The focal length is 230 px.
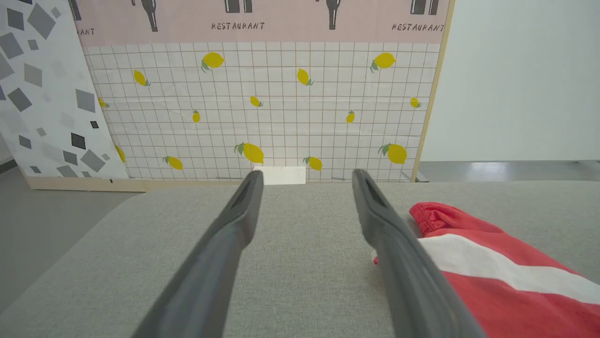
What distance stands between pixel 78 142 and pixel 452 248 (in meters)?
1.287

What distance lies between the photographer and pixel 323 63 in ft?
2.557

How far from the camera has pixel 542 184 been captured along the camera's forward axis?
0.437m

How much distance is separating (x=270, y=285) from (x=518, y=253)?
25.6 centimetres

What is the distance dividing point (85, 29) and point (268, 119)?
0.676 meters

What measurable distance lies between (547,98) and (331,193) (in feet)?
4.081

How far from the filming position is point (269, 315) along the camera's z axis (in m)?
0.217

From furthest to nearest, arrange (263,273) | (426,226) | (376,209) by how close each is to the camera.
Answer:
(426,226)
(263,273)
(376,209)

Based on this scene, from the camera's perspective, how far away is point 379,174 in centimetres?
95.9

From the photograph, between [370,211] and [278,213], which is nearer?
[370,211]

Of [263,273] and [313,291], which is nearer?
[313,291]

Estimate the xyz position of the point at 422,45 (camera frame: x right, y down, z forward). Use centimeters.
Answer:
(41.1, -38.0, 75.1)

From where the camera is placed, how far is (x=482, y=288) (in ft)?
0.618

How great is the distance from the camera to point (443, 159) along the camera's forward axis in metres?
1.122

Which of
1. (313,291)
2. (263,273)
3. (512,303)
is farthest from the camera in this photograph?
(263,273)

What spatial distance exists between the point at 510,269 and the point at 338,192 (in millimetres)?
252

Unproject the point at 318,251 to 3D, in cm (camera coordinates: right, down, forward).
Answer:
(2.4, 11.4, 28.4)

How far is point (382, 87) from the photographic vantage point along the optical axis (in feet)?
2.654

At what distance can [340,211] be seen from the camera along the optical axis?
0.356 metres

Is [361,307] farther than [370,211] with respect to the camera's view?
Yes

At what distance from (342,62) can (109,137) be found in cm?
95.2

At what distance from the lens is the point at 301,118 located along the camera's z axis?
863 millimetres

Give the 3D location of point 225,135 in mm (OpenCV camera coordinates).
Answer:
(-288, -95, 899)
